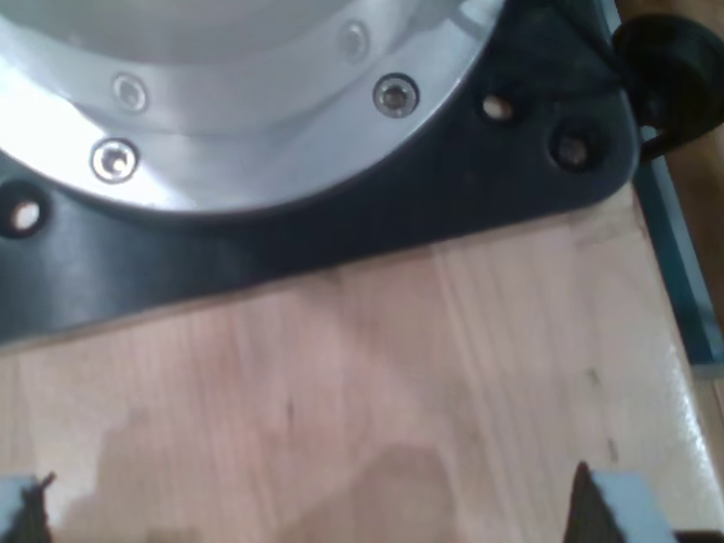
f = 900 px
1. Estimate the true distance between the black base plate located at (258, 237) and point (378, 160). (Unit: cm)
2.9 cm
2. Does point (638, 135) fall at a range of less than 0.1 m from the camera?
no
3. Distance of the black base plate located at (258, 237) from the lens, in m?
0.179 m
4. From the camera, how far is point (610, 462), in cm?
18.0 cm
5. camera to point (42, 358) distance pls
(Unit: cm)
17.8 cm
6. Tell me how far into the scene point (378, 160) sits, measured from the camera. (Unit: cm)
17.0 cm
